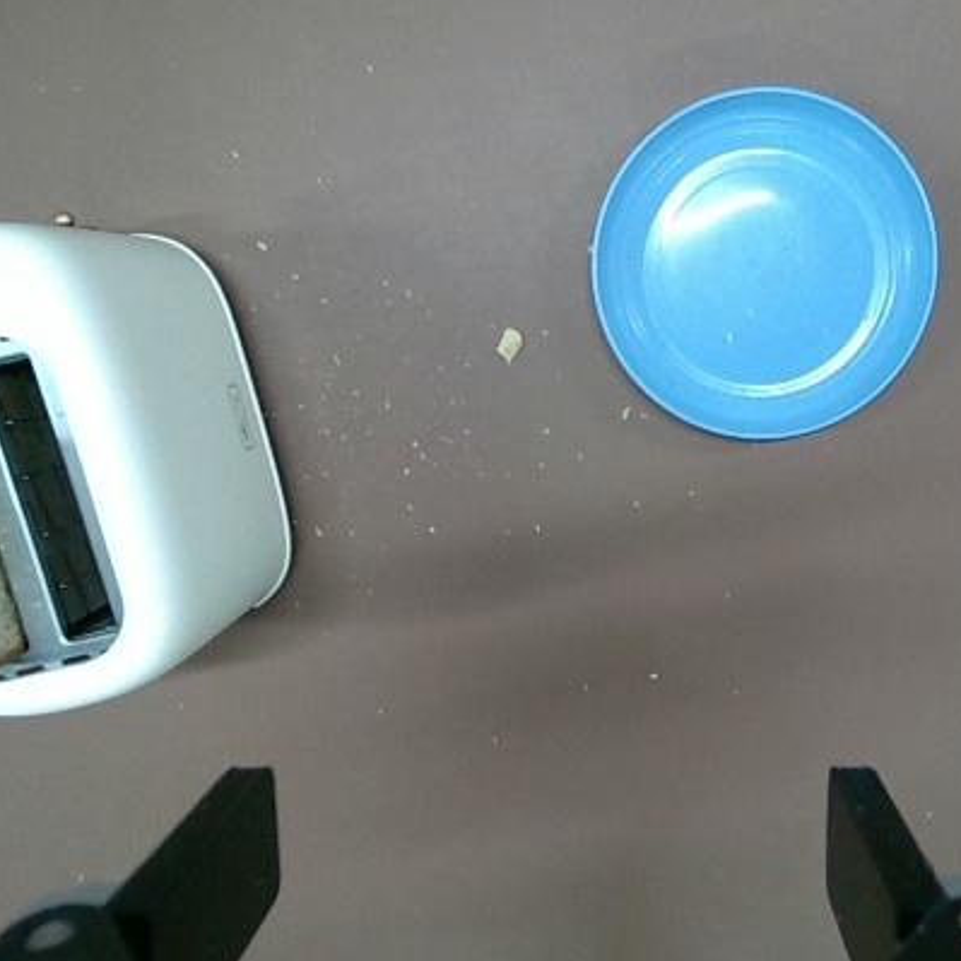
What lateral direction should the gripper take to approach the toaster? Left.
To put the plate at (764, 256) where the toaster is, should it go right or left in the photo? Left.
